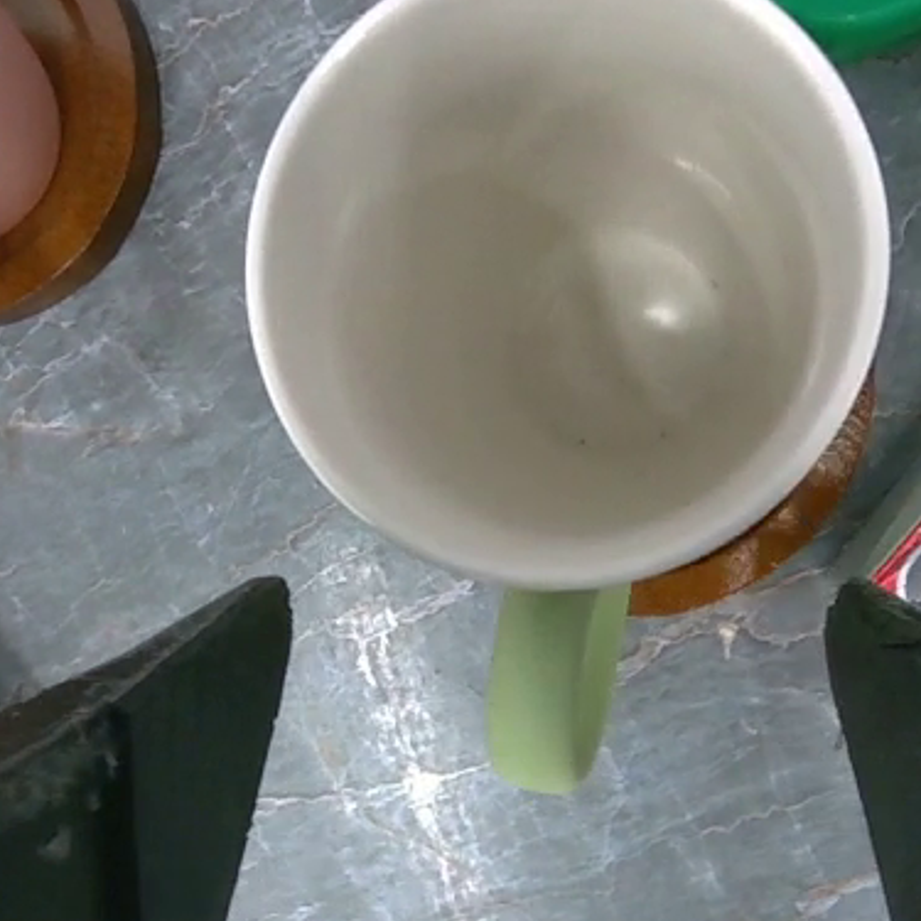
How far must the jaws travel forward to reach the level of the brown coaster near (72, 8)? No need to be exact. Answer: about 0.16 m
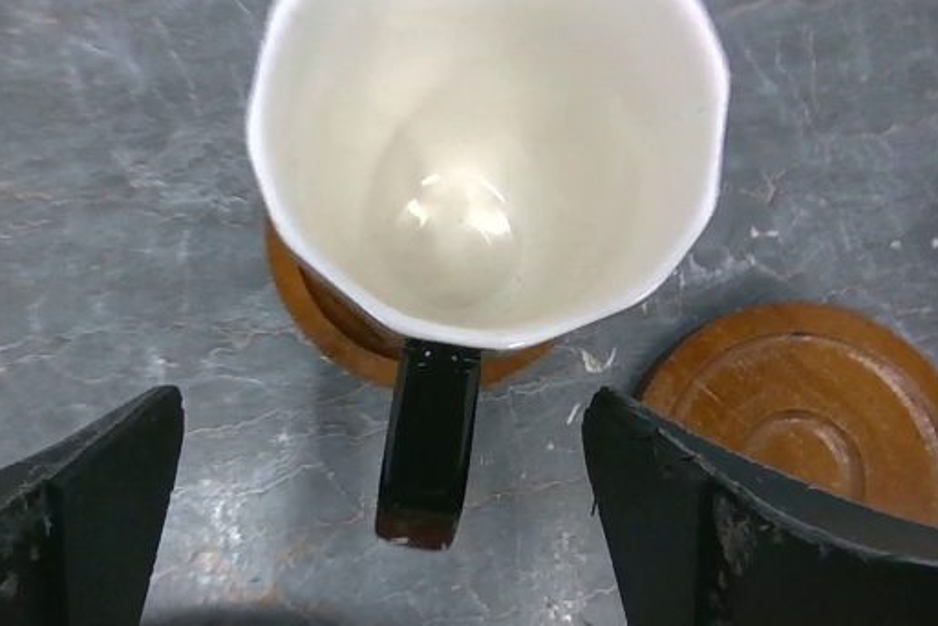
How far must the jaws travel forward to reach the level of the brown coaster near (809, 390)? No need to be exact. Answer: about 0.04 m
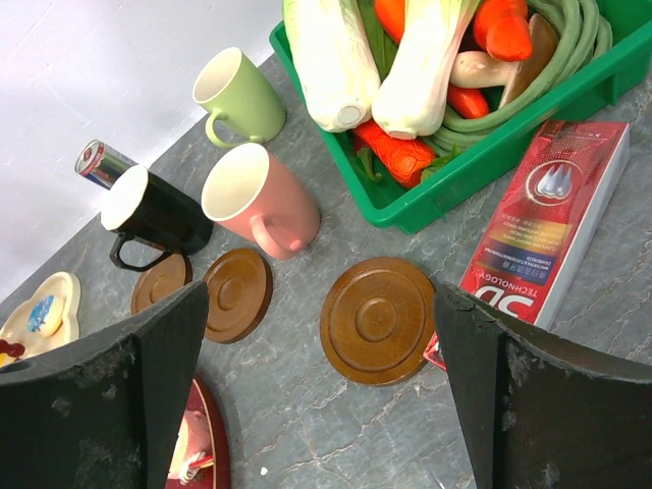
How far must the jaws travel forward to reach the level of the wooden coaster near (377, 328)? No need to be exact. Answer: about 0.08 m
